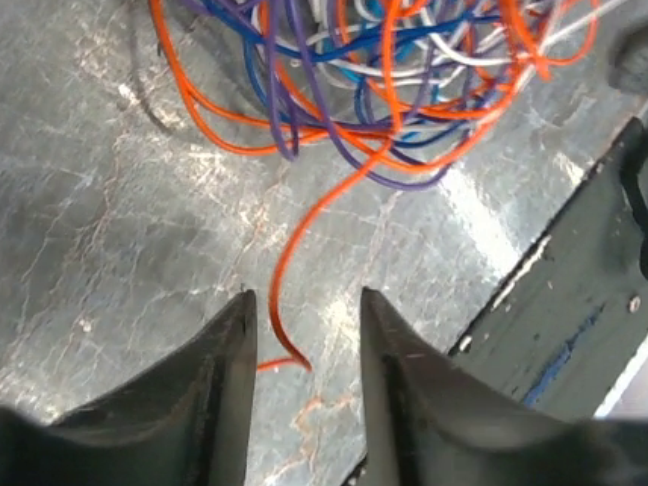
what is distance of point (21, 14) to the camera
Use centimetres. -> 13.9
what is distance of point (594, 253) to the camera
Use centimetres. -> 28.9
what is distance of point (23, 348) to the camera
Use centimetres. -> 15.8
what is distance of point (606, 143) to the camera
Use centimetres. -> 27.7
what is distance of point (459, 353) to the camera
Use centimetres. -> 25.4
what is distance of point (180, 401) to the camera
Use centimetres. -> 8.3
Give me the range from the camera to point (308, 165). Use centimetres. -> 19.2
